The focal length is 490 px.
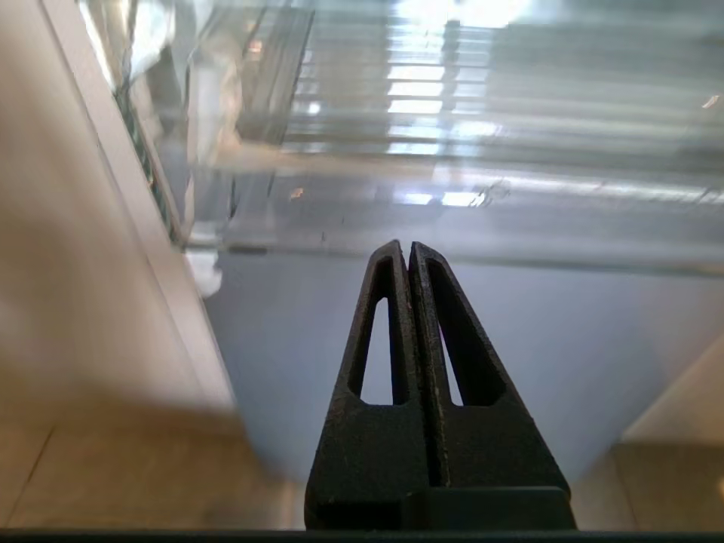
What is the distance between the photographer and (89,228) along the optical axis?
58.0 centimetres

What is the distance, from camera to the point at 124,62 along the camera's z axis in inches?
16.78

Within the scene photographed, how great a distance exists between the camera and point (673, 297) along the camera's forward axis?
20.25 inches

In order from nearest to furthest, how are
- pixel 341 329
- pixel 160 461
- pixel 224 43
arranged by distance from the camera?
pixel 224 43 < pixel 341 329 < pixel 160 461

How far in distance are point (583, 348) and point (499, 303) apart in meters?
0.155

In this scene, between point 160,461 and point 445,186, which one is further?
point 160,461

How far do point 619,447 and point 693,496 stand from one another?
0.156 meters

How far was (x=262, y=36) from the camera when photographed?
0.405m

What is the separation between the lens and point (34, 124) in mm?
474

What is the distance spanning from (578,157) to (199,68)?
1.087 feet

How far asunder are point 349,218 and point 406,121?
98mm

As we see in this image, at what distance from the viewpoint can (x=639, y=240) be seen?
1.482 ft

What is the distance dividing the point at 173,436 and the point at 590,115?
100.2 cm

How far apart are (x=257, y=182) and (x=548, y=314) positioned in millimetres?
346

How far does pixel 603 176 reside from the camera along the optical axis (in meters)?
0.412

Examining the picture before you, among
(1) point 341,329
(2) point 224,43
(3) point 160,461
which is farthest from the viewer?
(3) point 160,461

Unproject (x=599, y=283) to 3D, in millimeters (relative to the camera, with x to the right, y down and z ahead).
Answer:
(246, 13, 498)

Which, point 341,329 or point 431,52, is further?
point 341,329

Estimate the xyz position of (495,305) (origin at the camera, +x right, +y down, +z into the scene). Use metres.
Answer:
(0.146, 0.037, 0.528)

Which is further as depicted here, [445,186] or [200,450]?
[200,450]

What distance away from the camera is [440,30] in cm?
39.9

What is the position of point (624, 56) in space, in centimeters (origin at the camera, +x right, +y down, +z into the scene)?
(22.2, -18.1, 40.5)

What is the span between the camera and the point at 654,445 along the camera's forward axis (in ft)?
3.367
